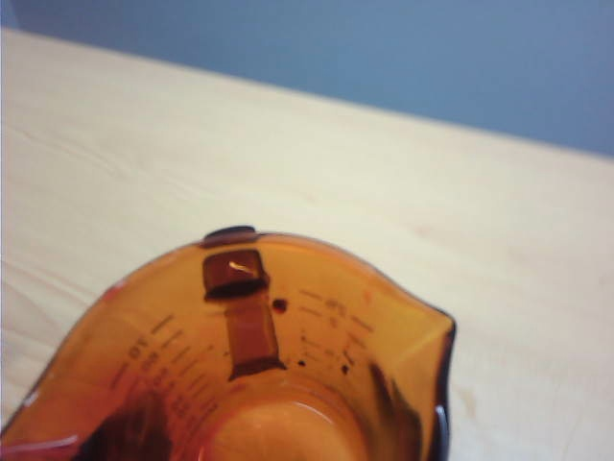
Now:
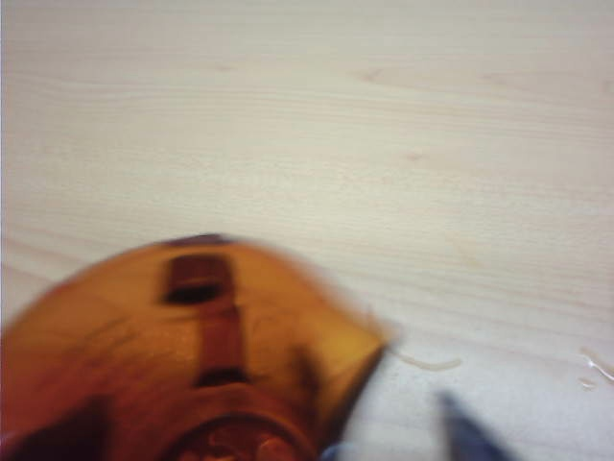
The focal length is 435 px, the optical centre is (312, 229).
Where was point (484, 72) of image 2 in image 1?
[509, 244]
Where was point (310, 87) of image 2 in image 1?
[373, 231]
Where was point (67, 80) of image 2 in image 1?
[191, 183]
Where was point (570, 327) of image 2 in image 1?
out of view
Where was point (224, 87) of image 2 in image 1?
[309, 217]
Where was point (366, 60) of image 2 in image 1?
[419, 212]
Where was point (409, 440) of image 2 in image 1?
out of view
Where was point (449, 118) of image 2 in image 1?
[475, 285]
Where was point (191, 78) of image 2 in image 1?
[284, 201]
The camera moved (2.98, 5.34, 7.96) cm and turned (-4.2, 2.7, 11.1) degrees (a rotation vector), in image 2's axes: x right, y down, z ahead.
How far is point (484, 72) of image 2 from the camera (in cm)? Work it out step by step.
In image 1: (509, 244)
Lens distortion: small
With the camera's turn undone = (509, 244) rotated by (4.2, -2.7, -11.1) degrees = (482, 177)
Disparity in y = 177 - 72 = 105 px
Pixels from centre = 177 - 229 = -52 px
Depth = (focal length * move down - pixels from centre * move ahead) / disparity = (435 * 5.34 - (-52) * 7.96) / 105 = (2322.9 - (-413.92)) / 105 = 2736.82 / 105 = 26.1 cm
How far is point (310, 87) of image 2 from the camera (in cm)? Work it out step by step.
In image 1: (373, 231)
Lens distortion: small
With the camera's turn undone = (373, 231) rotated by (4.2, -2.7, -11.1) degrees = (349, 190)
Disparity in y = 190 - 87 = 103 px
Pixels from centre = 190 - 229 = -39 px
Depth = (focal length * move down - pixels from centre * move ahead) / disparity = (435 * 5.34 - (-39) * 7.96) / 103 = (2322.9 - (-310.44)) / 103 = 2633.34 / 103 = 25.6 cm
